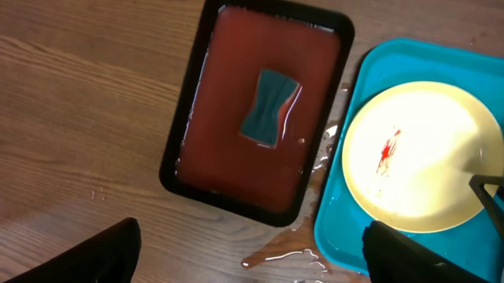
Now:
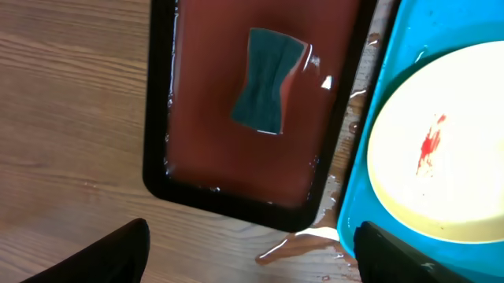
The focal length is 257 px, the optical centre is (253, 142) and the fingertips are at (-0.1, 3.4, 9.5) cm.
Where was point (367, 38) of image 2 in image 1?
[340, 84]
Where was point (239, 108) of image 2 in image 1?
[246, 124]
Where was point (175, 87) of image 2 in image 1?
[195, 105]
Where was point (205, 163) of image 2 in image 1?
[209, 168]
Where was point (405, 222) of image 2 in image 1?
[372, 214]
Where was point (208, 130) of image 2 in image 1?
[217, 140]
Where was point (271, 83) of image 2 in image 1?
[272, 108]
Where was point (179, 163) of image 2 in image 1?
[188, 166]
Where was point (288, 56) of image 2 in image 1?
[286, 90]
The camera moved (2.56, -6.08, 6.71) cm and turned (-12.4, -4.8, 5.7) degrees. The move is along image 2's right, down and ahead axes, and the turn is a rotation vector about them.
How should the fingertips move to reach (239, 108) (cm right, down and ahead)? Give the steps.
In image 1: (246, 124)
Lens distortion: small
Without the rotation = (246, 124) rotated by (12.4, 4.8, -5.7) degrees = (263, 66)
Parallax in y = 66 − 108 = -42 px
Pixels from centre = 66 − 142 = -76 px
Depth = (focal length × move down − pixels from centre × move ahead) / parallax = (257 × (-6.08) − (-76) × 6.71) / (-42) = (-1562.56 − (-509.96)) / (-42) = -1052.6 / (-42) = 25.1 cm
Right of the camera = (x − centre x) × depth / focal length = (239 − 253) × 25.1 / 257 = -1.4 cm
Down from the camera = (y − centre y) × depth / focal length = (108 − 142) × 25.1 / 257 = -3.3 cm
From the fingertips = (right, down, depth) − fingertips = (-1.4, -3.3, 25.1) − (-0.1, 3.4, 9.5) = (-1.3, -6.7, 15.6) cm
Between the fingers? no
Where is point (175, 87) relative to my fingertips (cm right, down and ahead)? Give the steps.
In image 1: (195, 105)
Lens distortion: small
Without the rotation = (195, 105) rotated by (12.4, 4.8, -5.7) degrees = (208, 52)
Parallax in y = 52 − 87 = -35 px
Pixels from centre = 52 − 142 = -90 px
Depth = (focal length × move down − pixels from centre × move ahead) / parallax = (257 × (-6.08) − (-90) × 6.71) / (-35) = (-1562.56 − (-603.9)) / (-35) = -958.66 / (-35) = 27.4 cm
Right of the camera = (x − centre x) × depth / focal length = (175 − 253) × 27.4 / 257 = -8.3 cm
Down from the camera = (y − centre y) × depth / focal length = (87 − 142) × 27.4 / 257 = -5.9 cm
From the fingertips = (right, down, depth) − fingertips = (-8.3, -5.9, 27.4) − (-0.1, 3.4, 9.5) = (-8.2, -9.3, 17.9) cm
Between the fingers? no
